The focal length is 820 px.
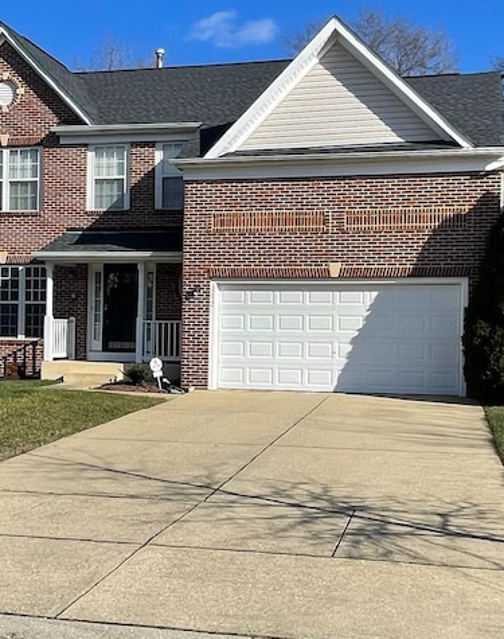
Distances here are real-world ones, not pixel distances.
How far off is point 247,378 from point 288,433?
5.42 meters

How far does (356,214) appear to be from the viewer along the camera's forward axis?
51.8 feet

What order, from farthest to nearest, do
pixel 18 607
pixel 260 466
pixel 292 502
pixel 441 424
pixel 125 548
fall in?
pixel 441 424, pixel 260 466, pixel 292 502, pixel 125 548, pixel 18 607

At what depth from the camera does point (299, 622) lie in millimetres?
4599

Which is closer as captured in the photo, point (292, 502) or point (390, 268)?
point (292, 502)

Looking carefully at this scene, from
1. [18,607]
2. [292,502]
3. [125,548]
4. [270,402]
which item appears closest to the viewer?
[18,607]

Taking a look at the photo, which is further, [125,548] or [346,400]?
[346,400]

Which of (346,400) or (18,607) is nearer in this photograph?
(18,607)

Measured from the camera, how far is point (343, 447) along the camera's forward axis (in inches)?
395

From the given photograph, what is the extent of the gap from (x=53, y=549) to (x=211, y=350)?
10.6 meters

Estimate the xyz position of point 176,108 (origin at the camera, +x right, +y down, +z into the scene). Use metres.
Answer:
(-1.84, -5.19, 20.04)

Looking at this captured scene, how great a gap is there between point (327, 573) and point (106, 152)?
16148mm

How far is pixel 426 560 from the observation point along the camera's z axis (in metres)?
5.66

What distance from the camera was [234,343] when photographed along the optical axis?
16489 millimetres

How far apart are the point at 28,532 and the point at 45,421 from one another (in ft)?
18.3

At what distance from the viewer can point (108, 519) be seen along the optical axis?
22.2ft

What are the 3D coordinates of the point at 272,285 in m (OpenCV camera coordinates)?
(0.40, -0.67, 16.23)

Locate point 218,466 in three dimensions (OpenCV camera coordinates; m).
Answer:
(-0.36, 1.57, 8.89)

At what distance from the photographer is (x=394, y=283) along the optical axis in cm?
1565

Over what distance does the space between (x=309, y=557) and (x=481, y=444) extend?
17.0 feet

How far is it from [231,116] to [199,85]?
7.66ft

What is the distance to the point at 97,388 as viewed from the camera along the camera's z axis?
16686mm

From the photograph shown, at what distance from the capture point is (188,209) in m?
16.7
